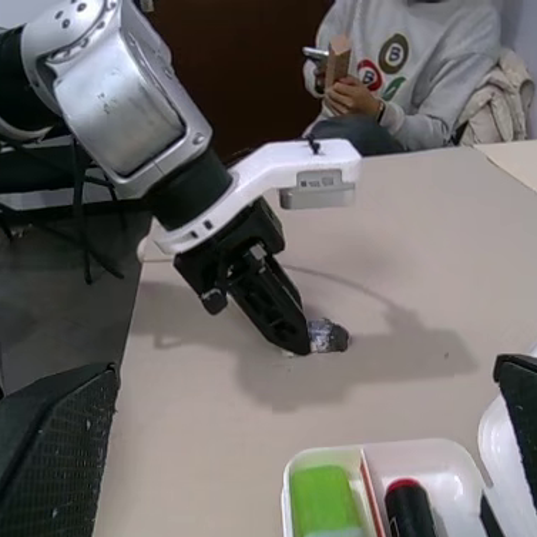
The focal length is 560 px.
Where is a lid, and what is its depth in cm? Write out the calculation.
Location: (324, 506)
Edges: (293, 504), (350, 494)
Apparent span = sqrt((350 - 293)^2 + (504 - 494)^2) = 58 px
Real span ≈ 2.5 cm
Distance = focal length * real span / apparent span = 560 * 2.5 / 58 = 24.1 cm
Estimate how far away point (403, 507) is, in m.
0.238
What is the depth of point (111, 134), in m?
0.267
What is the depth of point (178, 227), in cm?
30.3
